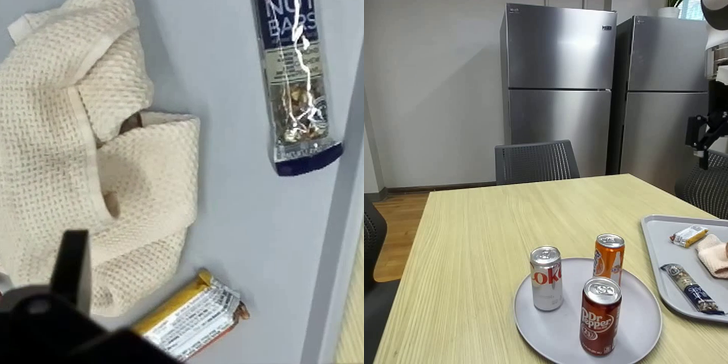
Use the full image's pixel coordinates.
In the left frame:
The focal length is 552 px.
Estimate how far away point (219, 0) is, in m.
0.373
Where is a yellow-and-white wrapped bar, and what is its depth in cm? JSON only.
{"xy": [190, 318], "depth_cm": 40.3}
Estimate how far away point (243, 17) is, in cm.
37.4
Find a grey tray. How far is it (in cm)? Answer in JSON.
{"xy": [228, 208], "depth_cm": 40.6}
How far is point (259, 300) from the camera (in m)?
0.420
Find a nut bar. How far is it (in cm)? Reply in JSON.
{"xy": [291, 49], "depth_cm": 35.8}
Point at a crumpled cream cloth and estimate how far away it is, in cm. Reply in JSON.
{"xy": [39, 155], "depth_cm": 35.6}
